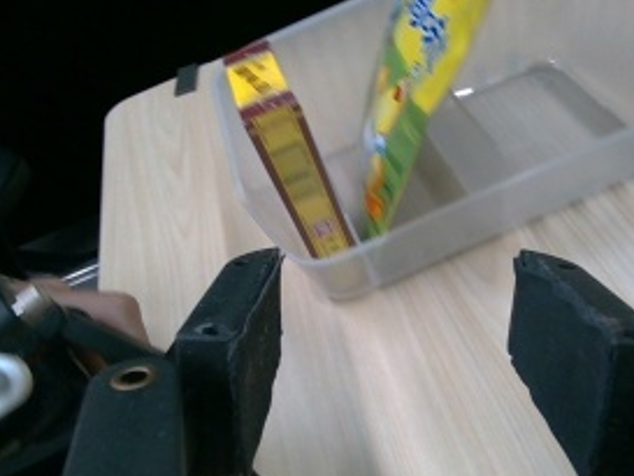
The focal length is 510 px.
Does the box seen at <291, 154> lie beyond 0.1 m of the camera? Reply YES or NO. YES
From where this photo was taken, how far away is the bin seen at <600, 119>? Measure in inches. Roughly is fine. Maybe 12 in.
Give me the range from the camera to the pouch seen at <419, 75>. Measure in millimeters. 210 mm.
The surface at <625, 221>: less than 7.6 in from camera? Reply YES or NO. NO
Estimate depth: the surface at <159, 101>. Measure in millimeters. Estimated at 492 mm.
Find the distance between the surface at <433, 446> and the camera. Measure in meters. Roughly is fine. Depth: 0.22 m.
